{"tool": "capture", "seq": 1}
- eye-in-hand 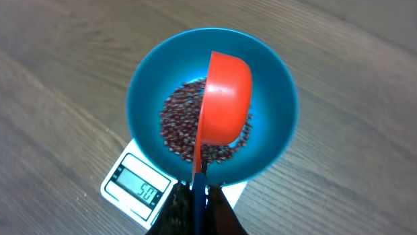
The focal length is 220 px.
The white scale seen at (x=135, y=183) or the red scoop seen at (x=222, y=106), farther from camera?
the white scale

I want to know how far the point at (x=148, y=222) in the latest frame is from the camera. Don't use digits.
twenty-six centimetres

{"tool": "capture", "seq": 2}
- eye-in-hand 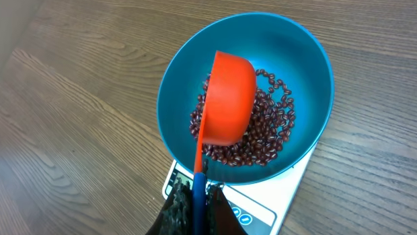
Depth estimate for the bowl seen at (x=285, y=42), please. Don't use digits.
twenty-two centimetres

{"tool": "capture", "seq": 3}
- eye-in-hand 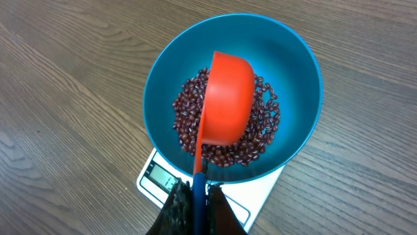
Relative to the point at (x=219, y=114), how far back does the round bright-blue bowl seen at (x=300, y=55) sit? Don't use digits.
eight centimetres

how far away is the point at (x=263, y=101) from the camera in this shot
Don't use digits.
twenty-five centimetres

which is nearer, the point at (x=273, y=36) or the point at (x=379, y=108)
the point at (x=273, y=36)

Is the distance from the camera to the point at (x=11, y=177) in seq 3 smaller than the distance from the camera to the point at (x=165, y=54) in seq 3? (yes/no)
no

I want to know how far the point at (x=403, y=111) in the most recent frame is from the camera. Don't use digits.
twenty-five centimetres

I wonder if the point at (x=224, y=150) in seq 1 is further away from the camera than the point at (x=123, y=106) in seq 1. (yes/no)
no

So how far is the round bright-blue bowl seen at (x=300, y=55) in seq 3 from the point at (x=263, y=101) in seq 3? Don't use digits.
seven centimetres

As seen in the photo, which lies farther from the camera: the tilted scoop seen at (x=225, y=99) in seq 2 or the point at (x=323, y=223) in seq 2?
the point at (x=323, y=223) in seq 2

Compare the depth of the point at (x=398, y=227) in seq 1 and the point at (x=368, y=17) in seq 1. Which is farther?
the point at (x=368, y=17) in seq 1

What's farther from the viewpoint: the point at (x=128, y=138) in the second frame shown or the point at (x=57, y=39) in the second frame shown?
the point at (x=57, y=39) in the second frame shown

